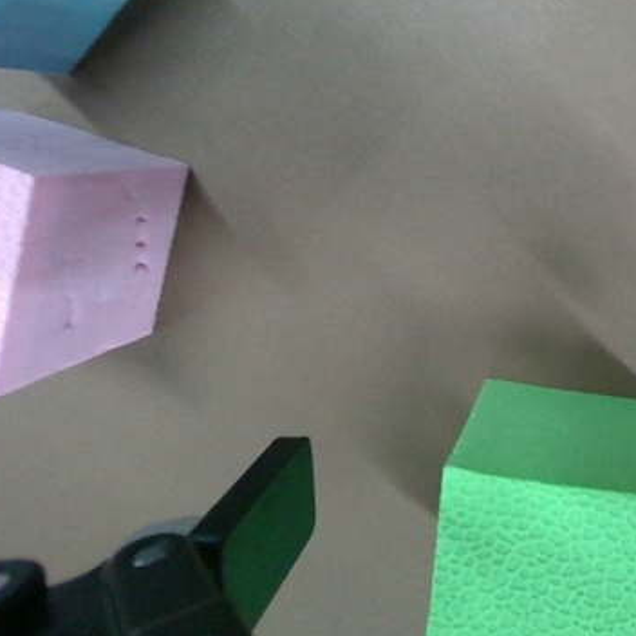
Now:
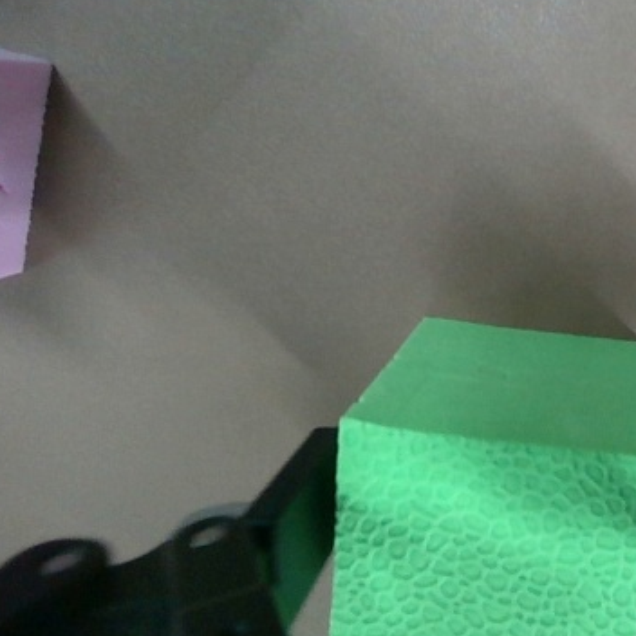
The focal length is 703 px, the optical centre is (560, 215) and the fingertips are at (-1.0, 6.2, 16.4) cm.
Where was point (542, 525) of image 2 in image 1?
[597, 551]
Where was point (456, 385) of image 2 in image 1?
[525, 440]
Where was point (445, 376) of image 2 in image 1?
[515, 432]
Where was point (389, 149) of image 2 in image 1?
[463, 241]
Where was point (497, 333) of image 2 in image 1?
[549, 394]
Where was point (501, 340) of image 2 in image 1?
[554, 401]
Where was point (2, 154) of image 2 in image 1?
[150, 240]
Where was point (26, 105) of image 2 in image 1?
[167, 200]
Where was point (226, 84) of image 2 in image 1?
[332, 185]
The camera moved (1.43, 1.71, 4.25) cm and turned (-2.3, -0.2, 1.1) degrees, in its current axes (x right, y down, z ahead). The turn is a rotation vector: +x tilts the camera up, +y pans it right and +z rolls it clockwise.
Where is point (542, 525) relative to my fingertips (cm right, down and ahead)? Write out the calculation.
Same point in image 1: (597, 551)
Lens distortion: small
With the camera's turn undone = (597, 551) rotated by (2.3, 0.2, -1.1) degrees = (605, 516)
Shift in x = 605 - 542 = 63 px
Pixels from centre = 605 - 560 = 45 px
Depth = (focal length * move right - pixels from centre * move ahead) / shift = (703 * 1.43 - 45 * 4.25) / 63 = (1005.29 - 191.25) / 63 = 814.04 / 63 = 12.9 cm
Right of the camera = (x - centre x) * depth / focal length = (542 - 560) * 12.9 / 703 = -0.3 cm
Down from the camera = (y - centre y) * depth / focal length = (525 - 215) * 12.9 / 703 = 5.7 cm
From the fingertips = (right, down, depth) - fingertips = (-0.3, 5.7, 12.9) - (-1.0, 6.2, 16.4) = (0.7, -0.5, -3.5) cm
Would the fingertips close on that exact spot? maybe
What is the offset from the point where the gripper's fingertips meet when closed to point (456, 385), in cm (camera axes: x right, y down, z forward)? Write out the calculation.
Same point in image 1: (525, 440)
Lens distortion: small
With the camera's turn undone = (525, 440) rotated by (2.3, 0.2, -1.1) degrees = (532, 410)
Shift in x = 532 - 456 = 76 px
Pixels from centre = 532 - 560 = -28 px
Depth = (focal length * move right - pixels from centre * move ahead) / shift = (703 * 1.43 - (-28) * 4.25) / 76 = (1005.29 - (-119)) / 76 = 1124.29 / 76 = 14.8 cm
Right of the camera = (x - centre x) * depth / focal length = (456 - 560) * 14.8 / 703 = -2.2 cm
Down from the camera = (y - centre y) * depth / focal length = (385 - 215) * 14.8 / 703 = 3.6 cm
From the fingertips = (right, down, depth) - fingertips = (-2.2, 3.6, 14.8) - (-1.0, 6.2, 16.4) = (-1.2, -2.6, -1.6) cm
Would the fingertips close on that exact spot? no
